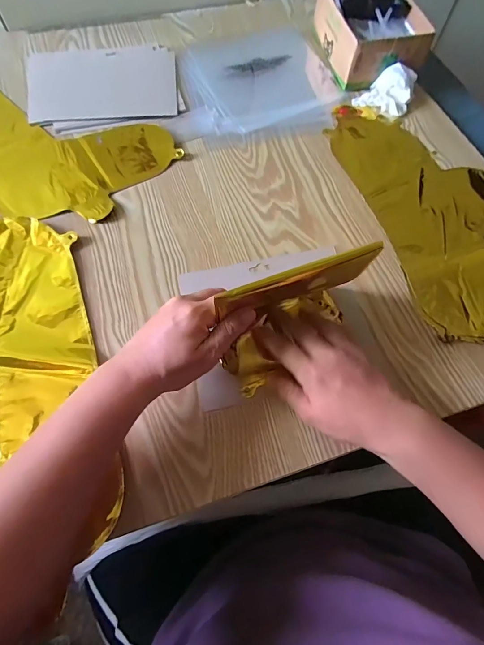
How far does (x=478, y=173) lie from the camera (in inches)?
19.66

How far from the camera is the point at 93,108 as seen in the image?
21.89 inches

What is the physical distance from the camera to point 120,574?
444mm

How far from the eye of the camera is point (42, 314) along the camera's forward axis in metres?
0.390

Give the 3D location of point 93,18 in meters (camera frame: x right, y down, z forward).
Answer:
(-0.279, -0.570, 0.671)

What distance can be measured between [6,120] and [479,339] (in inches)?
27.77

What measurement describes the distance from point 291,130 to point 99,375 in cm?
45.7

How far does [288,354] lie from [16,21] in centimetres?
77.6

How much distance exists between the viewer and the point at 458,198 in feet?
1.557

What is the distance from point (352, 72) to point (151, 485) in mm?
630

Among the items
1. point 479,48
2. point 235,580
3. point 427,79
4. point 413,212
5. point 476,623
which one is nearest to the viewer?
point 476,623

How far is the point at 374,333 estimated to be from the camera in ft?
1.285

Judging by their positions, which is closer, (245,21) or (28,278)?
(28,278)

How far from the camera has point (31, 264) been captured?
42.2 centimetres

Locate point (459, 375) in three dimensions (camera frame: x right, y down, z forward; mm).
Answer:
(226, 55, 372)

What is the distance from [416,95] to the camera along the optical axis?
0.575m

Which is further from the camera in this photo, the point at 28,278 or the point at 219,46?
the point at 219,46

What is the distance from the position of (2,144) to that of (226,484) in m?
0.552

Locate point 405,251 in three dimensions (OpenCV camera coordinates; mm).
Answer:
(200, -86, 438)

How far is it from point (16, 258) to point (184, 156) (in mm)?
256

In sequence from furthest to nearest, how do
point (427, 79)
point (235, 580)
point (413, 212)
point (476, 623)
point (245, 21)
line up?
1. point (245, 21)
2. point (427, 79)
3. point (413, 212)
4. point (235, 580)
5. point (476, 623)

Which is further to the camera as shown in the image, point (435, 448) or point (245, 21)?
point (245, 21)

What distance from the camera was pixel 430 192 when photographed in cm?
47.9
